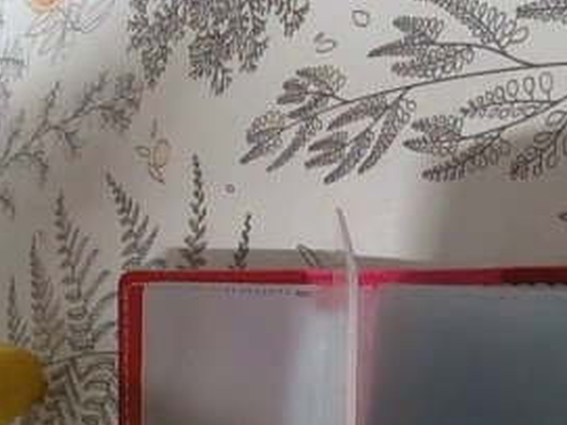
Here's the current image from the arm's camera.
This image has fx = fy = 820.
What's the distance from my viewpoint to the point at 164,179?
[A] 21.1 cm [B] 10.9 cm [C] 40.5 cm [D] 5.7 cm
A
Camera distance of the point at 201,292?
[A] 27.8 cm [B] 17.4 cm
B
Am I right that the point at 141,86 is closer to the camera than the point at 379,298, or not?
[A] No [B] Yes
A
What is the depth value of the point at 335,34?
[A] 16.9 cm [B] 9.0 cm
A
Please tell me the depth of the point at 365,382 as seen from the camera.
[A] 20.3 cm [B] 13.3 cm
B
